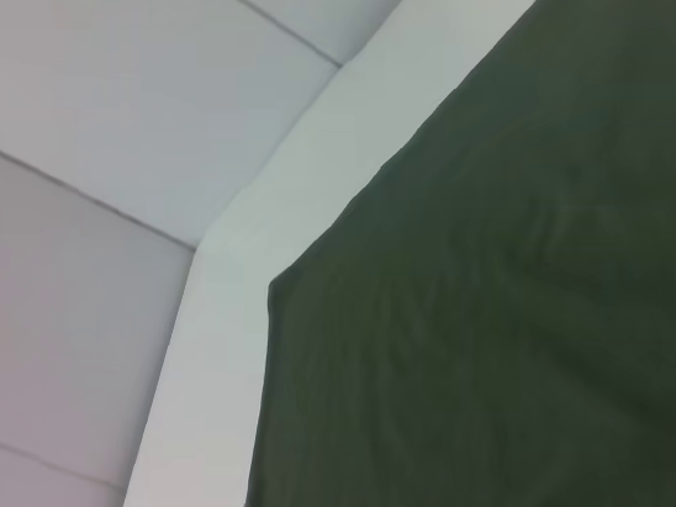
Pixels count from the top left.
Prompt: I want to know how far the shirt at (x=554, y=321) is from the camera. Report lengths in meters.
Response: 0.370

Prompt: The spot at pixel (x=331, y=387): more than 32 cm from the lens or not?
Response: yes

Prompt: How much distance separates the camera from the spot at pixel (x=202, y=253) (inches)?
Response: 44.8

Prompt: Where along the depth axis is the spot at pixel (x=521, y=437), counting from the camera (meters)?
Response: 0.353

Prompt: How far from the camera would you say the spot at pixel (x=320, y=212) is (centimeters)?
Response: 76.1

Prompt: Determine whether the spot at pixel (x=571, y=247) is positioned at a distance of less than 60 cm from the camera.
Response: yes

